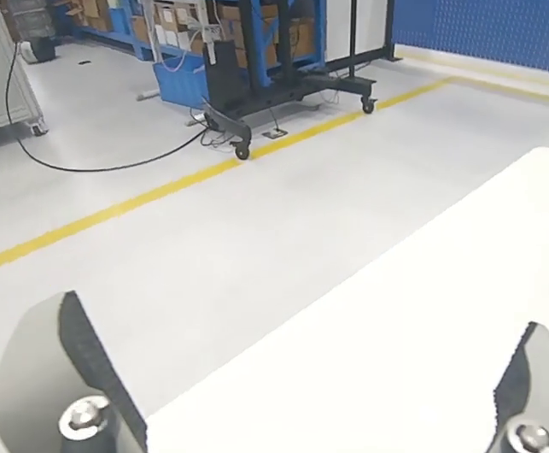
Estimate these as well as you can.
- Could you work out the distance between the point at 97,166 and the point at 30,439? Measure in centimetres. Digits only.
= 244.1
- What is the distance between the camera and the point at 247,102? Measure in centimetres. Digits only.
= 248.3
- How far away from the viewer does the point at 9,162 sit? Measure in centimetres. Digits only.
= 245.7
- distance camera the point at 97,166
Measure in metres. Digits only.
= 2.322
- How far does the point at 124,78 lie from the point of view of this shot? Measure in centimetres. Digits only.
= 382.4
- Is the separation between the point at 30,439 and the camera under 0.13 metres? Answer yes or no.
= Yes.
